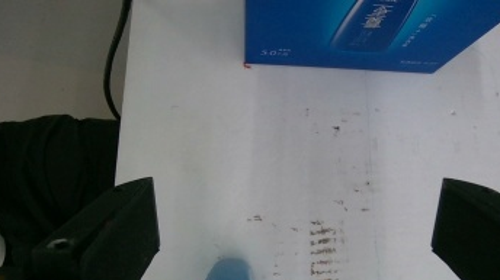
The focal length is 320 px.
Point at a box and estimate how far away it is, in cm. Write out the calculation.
Pixel: (397, 35)
Opposite edges: (246, 36), (481, 36)
Size in the image = 481 - 246 = 235 px
Real size: about 24.2 cm
Depth = focal length * real size / size in the image = 320 * 24.2 / 235 = 33.0 cm
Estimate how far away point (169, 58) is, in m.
0.388
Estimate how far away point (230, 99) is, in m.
0.383
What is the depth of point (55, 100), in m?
1.077
